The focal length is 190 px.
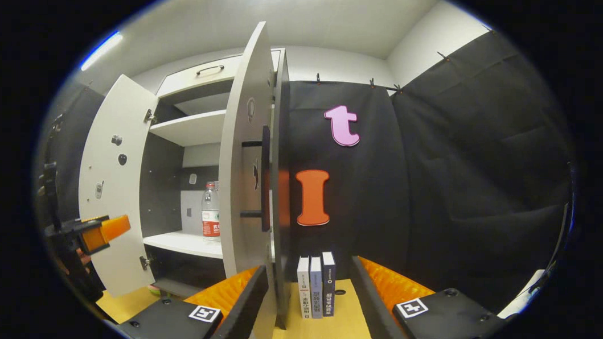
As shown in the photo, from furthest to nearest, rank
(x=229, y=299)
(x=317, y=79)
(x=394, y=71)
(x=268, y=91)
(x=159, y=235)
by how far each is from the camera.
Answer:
(x=394, y=71) → (x=317, y=79) → (x=159, y=235) → (x=268, y=91) → (x=229, y=299)

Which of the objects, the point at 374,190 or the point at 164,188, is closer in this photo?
the point at 164,188

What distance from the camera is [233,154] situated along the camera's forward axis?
20.8 cm

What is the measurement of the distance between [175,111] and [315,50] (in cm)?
170.3

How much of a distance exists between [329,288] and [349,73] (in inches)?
74.74

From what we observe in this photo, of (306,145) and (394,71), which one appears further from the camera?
(394,71)

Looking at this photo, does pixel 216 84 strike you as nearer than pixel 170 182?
Yes

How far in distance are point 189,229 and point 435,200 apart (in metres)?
1.222

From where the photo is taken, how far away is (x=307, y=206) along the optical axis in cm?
86.0

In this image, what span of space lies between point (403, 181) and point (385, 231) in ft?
1.076

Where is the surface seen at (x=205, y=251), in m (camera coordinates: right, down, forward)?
(-0.277, 0.258, 0.415)

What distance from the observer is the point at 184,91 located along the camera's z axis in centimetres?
52.8

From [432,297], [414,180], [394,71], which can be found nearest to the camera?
[432,297]

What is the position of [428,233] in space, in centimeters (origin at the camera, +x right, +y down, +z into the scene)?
(66.2, 35.7, 71.4)

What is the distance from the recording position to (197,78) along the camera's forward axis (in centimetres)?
51.5

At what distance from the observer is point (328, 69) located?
1.530 m

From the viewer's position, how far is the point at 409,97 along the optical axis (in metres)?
0.932

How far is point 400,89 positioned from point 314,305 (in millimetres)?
1419

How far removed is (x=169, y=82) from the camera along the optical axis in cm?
52.2

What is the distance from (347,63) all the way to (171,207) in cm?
204.2

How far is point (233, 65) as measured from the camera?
52.3cm

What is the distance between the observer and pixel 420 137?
2.779ft

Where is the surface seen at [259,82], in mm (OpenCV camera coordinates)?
(-84, -203, 325)
